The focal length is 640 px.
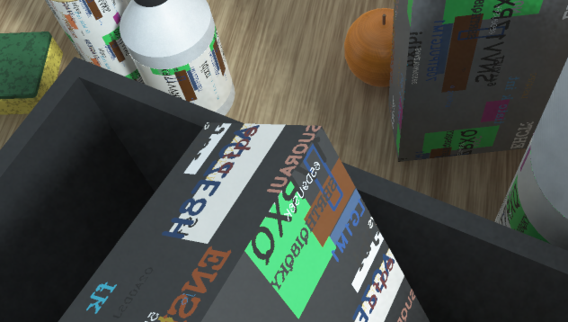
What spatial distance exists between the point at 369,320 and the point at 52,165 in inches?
8.33

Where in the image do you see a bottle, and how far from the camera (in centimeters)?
(175, 40), 46.0 centimeters

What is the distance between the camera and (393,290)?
288 mm

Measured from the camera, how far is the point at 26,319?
1.344 feet

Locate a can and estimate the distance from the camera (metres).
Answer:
[88,9], 0.467 metres

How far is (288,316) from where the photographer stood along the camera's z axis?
0.228 m

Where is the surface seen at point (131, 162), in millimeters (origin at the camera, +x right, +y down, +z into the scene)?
(-107, 1, 454)

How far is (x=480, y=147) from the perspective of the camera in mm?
500

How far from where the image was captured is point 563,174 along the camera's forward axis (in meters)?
0.293

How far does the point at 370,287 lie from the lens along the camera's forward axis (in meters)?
0.272

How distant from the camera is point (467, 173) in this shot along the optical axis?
1.644ft

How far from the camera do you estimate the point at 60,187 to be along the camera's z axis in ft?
1.287

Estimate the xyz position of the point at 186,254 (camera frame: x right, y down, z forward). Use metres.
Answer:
(-0.033, 0.032, 0.220)
